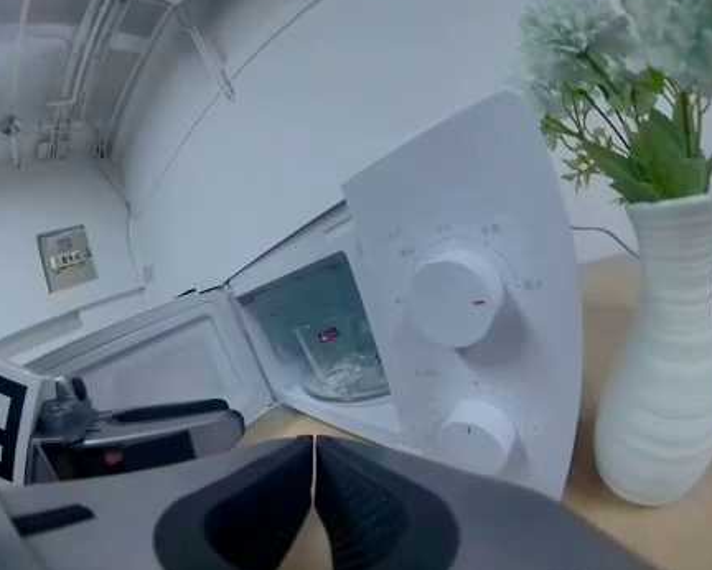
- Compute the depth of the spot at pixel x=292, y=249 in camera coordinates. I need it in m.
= 0.242
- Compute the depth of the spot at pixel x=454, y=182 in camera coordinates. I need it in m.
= 0.099
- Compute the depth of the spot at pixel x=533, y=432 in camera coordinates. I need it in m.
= 0.101
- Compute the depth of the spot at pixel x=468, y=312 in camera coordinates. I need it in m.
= 0.096
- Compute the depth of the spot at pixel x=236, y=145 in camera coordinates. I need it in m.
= 1.194
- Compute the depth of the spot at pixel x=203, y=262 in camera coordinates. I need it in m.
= 1.520
